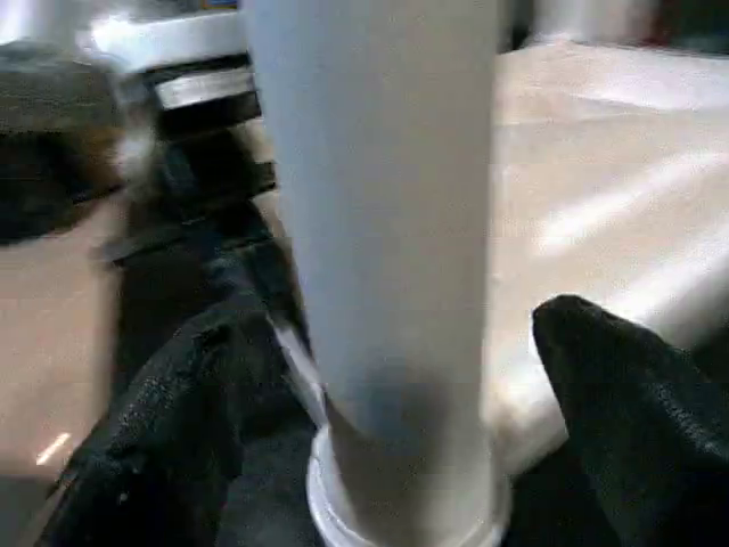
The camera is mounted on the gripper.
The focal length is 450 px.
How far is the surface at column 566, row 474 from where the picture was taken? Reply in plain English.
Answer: I'd estimate 6.4 inches.
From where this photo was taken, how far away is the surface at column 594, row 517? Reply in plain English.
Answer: Looks like 5.9 inches.
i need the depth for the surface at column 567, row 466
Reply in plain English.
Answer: The depth is 6.5 inches.
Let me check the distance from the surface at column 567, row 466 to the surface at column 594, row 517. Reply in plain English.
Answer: The distance is about 0.7 inches.
